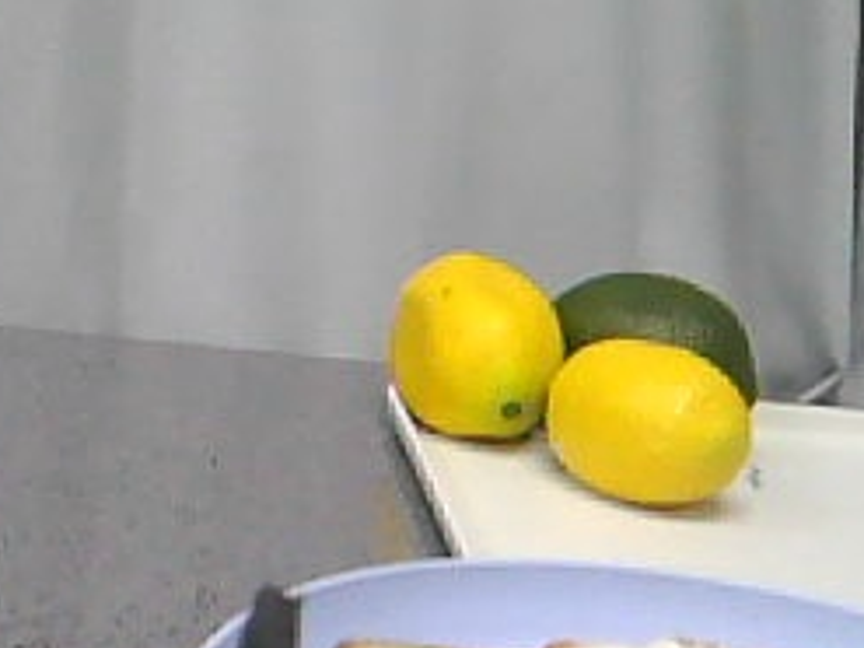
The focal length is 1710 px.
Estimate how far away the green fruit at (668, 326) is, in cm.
65.3
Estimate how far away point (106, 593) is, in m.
0.490
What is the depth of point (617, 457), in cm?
59.6
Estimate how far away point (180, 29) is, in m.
0.761
